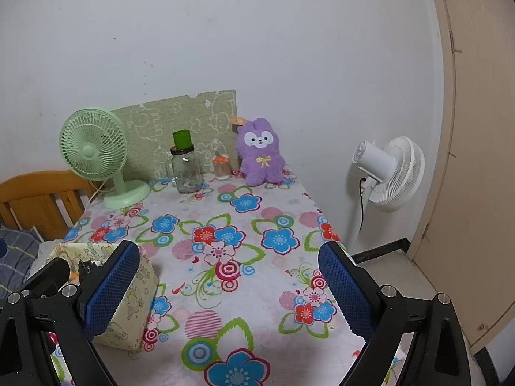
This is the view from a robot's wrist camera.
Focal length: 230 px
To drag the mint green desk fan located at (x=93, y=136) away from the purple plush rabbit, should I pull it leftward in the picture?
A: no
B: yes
B: yes
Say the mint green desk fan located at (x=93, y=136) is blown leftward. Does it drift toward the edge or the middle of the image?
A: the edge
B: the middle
A: the edge
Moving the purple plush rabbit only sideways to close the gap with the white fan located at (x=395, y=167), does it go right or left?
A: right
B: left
A: right
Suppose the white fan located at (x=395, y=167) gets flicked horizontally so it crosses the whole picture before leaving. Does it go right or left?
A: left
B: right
A: left
